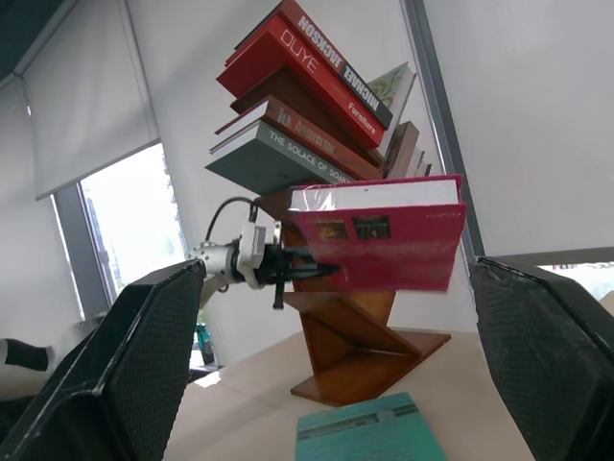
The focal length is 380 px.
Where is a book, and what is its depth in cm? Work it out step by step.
Location: (390, 232)
Opposite edges: (307, 241), (460, 232)
Size in pixels = sqrt((460 - 307)^2 + (241 - 232)^2) = 153 px
Real size ≈ 16.1 cm
Depth = focal length * real size / size in pixels = 380 * 16.1 / 153 = 40.0 cm
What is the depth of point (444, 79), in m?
0.867
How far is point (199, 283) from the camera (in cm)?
9.9
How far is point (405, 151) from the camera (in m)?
0.630
